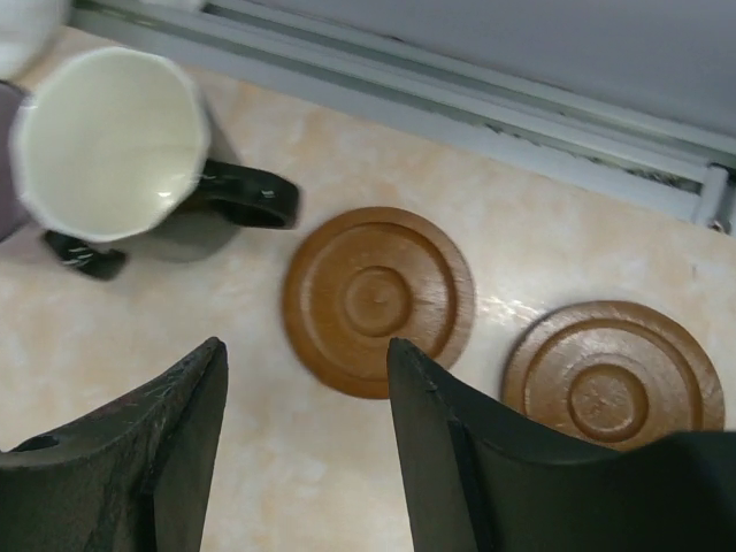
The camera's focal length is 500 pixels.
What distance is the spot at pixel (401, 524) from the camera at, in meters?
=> Around 0.28 m.
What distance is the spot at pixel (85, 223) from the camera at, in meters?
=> Around 0.20 m.
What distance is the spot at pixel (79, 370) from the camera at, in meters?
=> Around 0.30 m.
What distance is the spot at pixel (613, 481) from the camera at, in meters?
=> Around 0.04 m.
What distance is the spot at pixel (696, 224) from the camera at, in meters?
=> Around 0.30 m.
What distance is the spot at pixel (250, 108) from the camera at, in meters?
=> Around 0.31 m.
